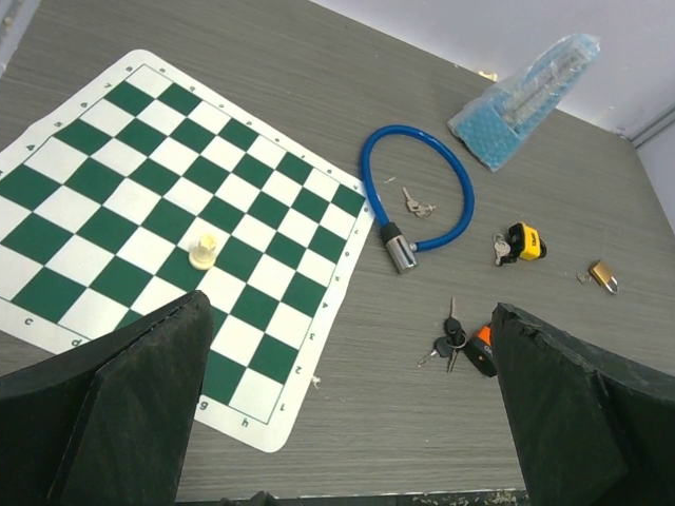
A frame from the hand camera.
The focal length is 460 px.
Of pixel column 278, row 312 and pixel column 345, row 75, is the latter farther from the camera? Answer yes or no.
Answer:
Yes
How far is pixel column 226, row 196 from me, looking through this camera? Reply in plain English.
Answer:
The camera is separated from pixel column 226, row 196 by 48.8 centimetres.
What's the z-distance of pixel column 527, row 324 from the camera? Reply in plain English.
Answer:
In this image, the depth of pixel column 527, row 324 is roughly 11.3 centimetres.
